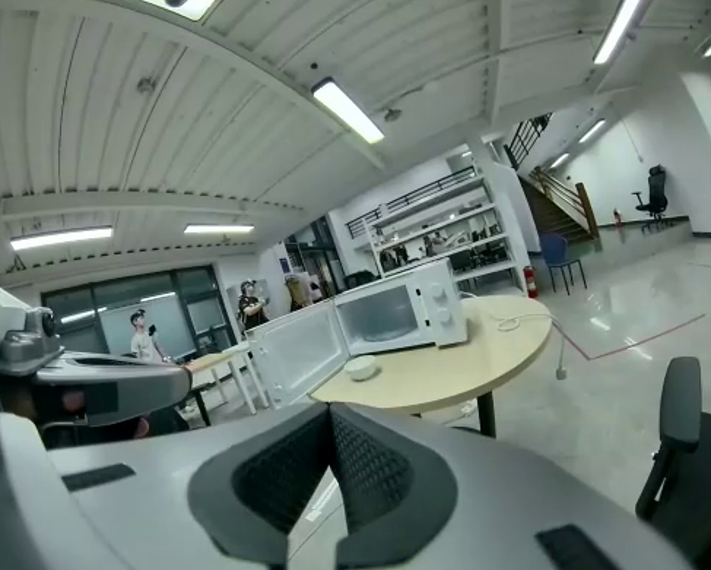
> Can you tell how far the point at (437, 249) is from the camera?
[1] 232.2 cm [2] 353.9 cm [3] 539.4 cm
2
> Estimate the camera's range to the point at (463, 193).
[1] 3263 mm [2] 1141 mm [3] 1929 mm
1
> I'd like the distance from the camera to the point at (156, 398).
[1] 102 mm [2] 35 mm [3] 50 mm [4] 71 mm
1
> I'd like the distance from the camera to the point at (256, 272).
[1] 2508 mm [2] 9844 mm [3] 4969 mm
3
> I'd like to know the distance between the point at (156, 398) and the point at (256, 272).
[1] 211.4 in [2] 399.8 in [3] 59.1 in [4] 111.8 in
1
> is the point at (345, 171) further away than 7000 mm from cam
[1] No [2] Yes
1
